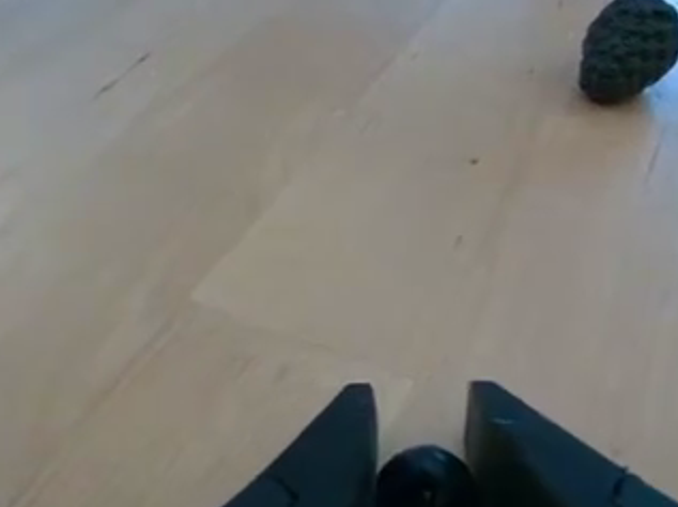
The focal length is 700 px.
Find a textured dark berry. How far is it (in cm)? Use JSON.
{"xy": [636, 35], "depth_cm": 17.3}
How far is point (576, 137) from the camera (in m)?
0.171
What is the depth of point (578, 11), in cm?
22.0
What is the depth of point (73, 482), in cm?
10.6
